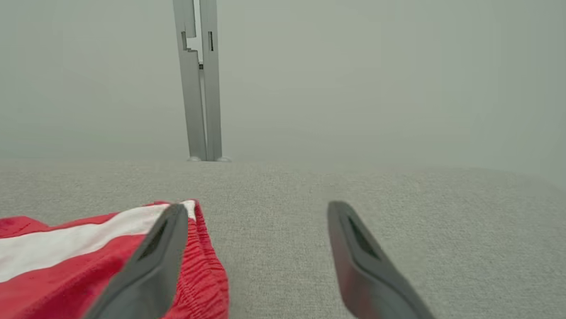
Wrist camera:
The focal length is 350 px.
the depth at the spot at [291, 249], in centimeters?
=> The depth is 29.9 centimeters.
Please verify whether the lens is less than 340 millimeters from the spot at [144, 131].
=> No.
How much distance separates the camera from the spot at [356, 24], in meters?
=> The depth is 0.683 meters.
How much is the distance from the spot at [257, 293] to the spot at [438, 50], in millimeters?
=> Somewhere around 628 millimeters.
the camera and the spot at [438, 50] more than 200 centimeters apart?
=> No.
